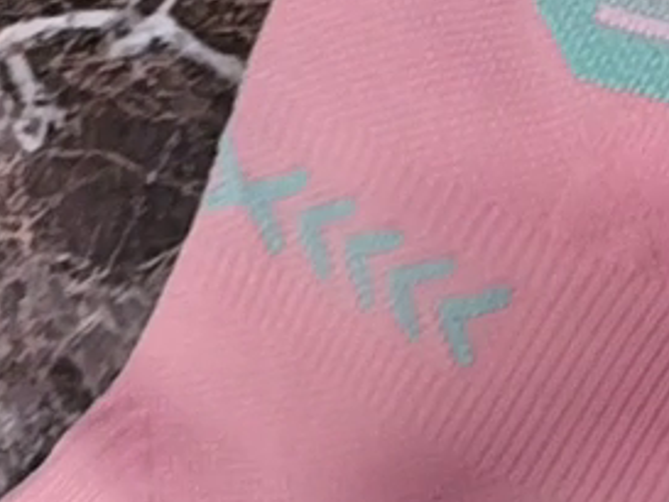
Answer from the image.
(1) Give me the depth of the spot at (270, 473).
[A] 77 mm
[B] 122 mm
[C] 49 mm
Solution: B
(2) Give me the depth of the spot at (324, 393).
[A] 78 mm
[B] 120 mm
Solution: B
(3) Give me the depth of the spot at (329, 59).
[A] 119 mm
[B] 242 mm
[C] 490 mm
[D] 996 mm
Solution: A
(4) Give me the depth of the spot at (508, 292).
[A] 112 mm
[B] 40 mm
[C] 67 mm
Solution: A
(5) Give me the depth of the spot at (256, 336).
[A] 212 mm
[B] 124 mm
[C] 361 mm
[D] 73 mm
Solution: B
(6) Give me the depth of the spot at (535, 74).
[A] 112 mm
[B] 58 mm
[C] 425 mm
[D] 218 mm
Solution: A
